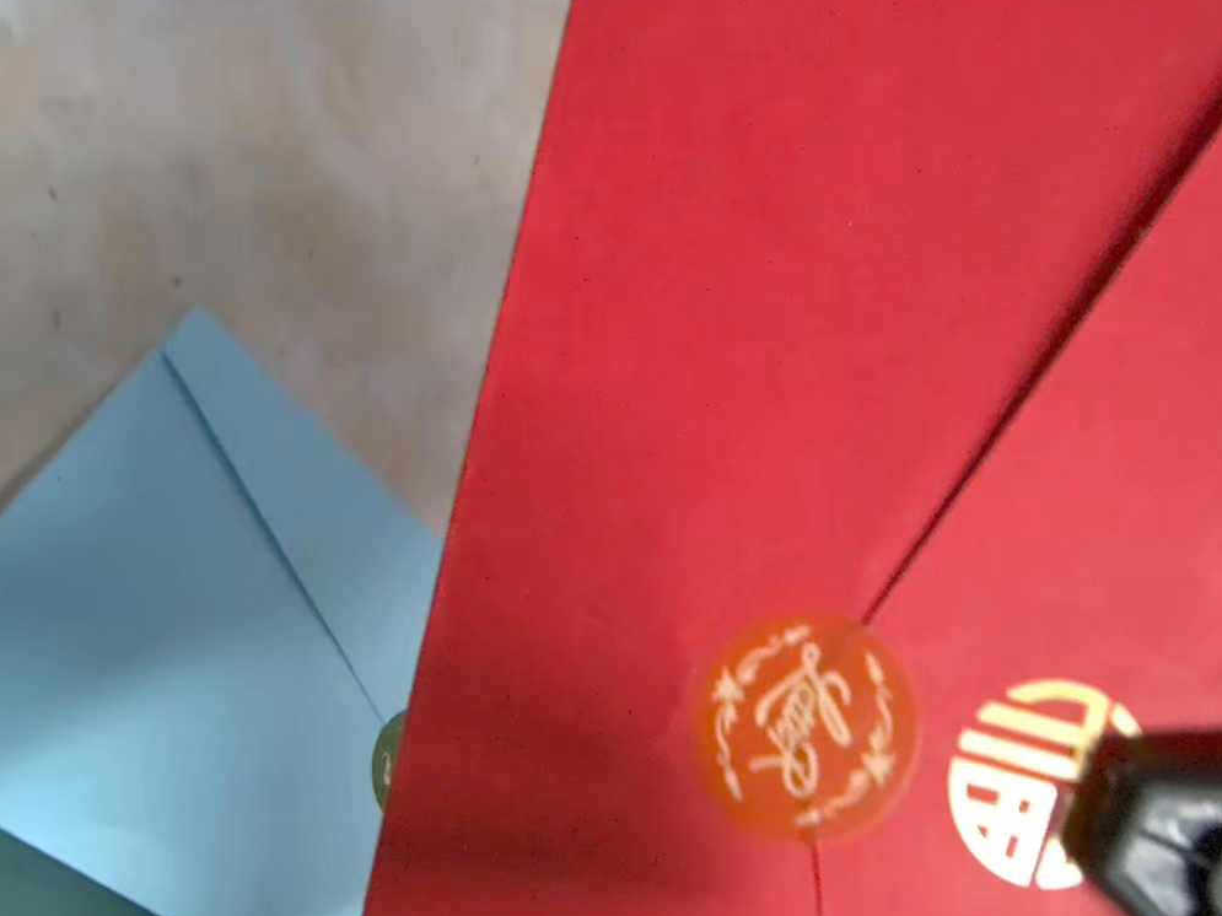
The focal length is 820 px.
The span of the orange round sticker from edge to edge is 0.029m.
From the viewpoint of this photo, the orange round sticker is 0.115m away.
